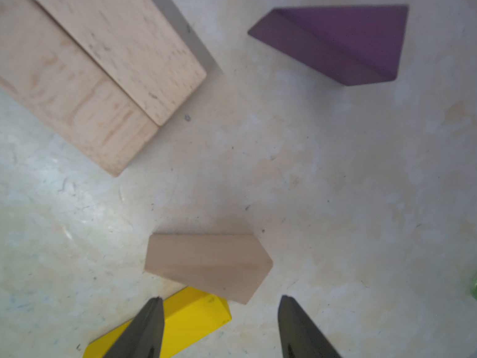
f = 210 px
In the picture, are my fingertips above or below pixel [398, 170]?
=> below
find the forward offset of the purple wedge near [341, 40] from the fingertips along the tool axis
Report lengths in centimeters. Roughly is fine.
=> 3cm
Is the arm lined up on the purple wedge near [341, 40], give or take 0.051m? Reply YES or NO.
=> NO
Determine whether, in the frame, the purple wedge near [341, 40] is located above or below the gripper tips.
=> above
